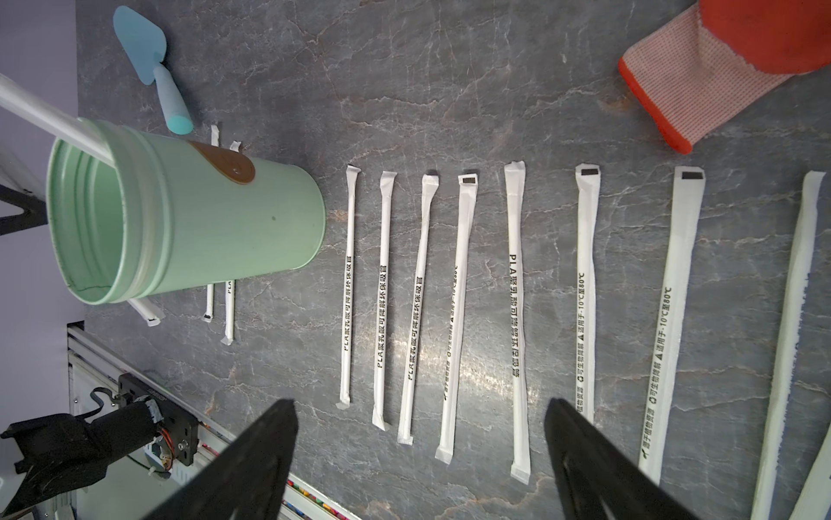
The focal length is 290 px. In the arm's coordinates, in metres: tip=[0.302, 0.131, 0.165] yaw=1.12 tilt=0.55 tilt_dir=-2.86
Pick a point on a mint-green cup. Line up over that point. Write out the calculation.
Mint-green cup: at (157, 224)
Where the gripper would land: (491, 309)
Offset right in the image ≈ -0.171 m
Offset up in the image ≈ 0.060 m
Image right, in the arm's axes = (cos(yaw), sin(yaw)) = (cos(1.12), sin(1.12)) = (0.436, 0.900)
Image up, in the arm's axes = (-sin(yaw), cos(yaw)) = (-0.900, 0.436)
Move = offset right × image right + offset up × image up = -0.171 × (0.436, 0.900) + 0.060 × (-0.900, 0.436) = (-0.129, -0.128) m
Goal = tip + move = (0.302, 0.131) + (-0.129, -0.128) = (0.173, 0.003) m
Distance to move = √((-0.129)² + (-0.128)²) = 0.182 m
Lined up before moving (within 0.02 m)? 0.182 ≥ 0.02, so no
